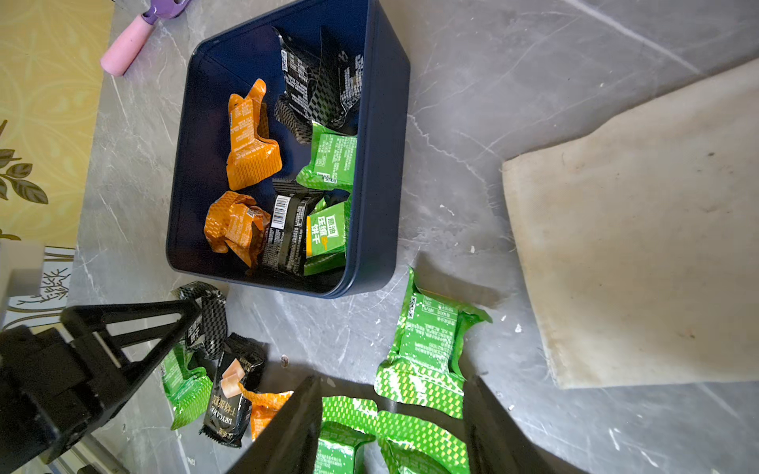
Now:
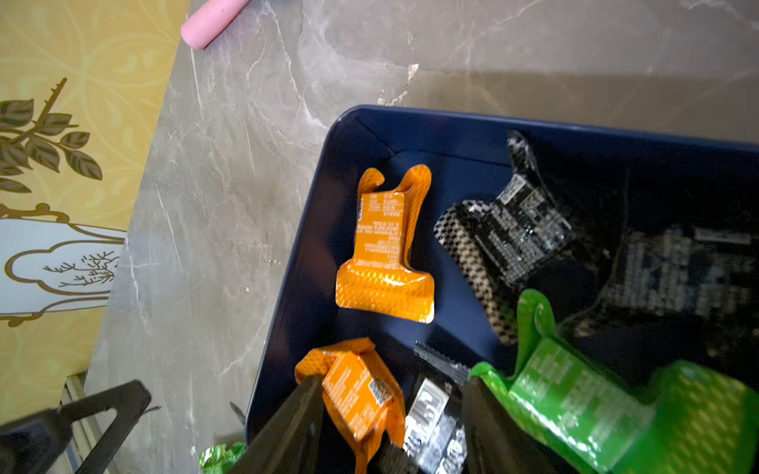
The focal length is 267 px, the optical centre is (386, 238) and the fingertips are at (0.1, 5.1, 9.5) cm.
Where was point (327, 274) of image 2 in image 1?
[218, 170]
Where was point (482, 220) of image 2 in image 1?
[289, 93]
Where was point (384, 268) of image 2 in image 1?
[248, 146]
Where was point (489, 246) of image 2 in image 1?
[294, 104]
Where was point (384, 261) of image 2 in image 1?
[247, 142]
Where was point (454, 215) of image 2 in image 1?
[280, 100]
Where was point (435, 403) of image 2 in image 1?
[284, 204]
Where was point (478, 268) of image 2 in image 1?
[294, 121]
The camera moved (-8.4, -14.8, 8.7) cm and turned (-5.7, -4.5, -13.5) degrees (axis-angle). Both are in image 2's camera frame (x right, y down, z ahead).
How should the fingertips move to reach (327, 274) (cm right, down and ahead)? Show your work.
In image 1: (218, 170)
Lens distortion: small
Corrected for the turn = (218, 170) rotated by (5.7, 4.5, 13.5) degrees = (263, 109)
Parallax in y = 109 - 274 = -165 px
Pixels from centre = 109 - 238 = -129 px
Depth = (focal length · move down - pixels from centre · move ahead) / parallax = (267 · (-14.8) - (-129) · 8.7) / (-165) = (-3951.6 - (-1122.3)) / (-165) = -2829.3 / (-165) = 17.1 cm
Right of the camera ≈ -3.8 cm
Down from the camera ≈ 2.1 cm
Offset = (right, down, depth) - fingertips = (-3.8, 2.1, 17.1) - (0.1, 5.1, 9.5) = (-3.9, -3.0, 7.6) cm
Would the fingertips close on that exact spot? no
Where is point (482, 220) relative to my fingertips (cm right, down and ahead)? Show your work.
In image 1: (289, 93)
Lens distortion: small, but non-square pixels can throw off triangulation
Depth by eye ≈ 13.9 cm
Right of the camera = (x - centre x) · depth / focal length = (482 - 386) · 13.9 / 267 = 5.0 cm
Down from the camera = (y - centre y) · depth / focal length = (220 - 238) · 13.9 / 267 = -0.9 cm
Offset = (right, down, depth) - fingertips = (5.0, -0.9, 13.9) - (0.1, 5.1, 9.5) = (4.9, -6.0, 4.4) cm
Would the fingertips close on that exact spot? no
